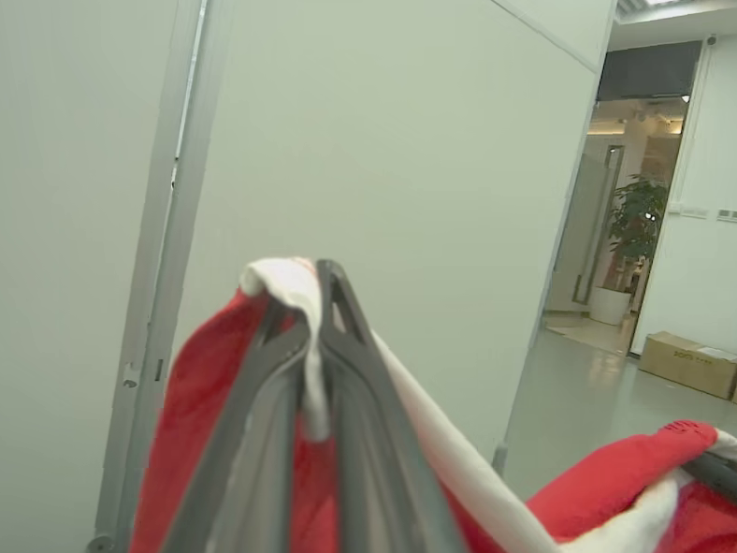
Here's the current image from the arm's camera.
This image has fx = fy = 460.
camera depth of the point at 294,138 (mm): 703
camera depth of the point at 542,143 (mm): 1149
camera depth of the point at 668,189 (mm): 3746
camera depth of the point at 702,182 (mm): 3516
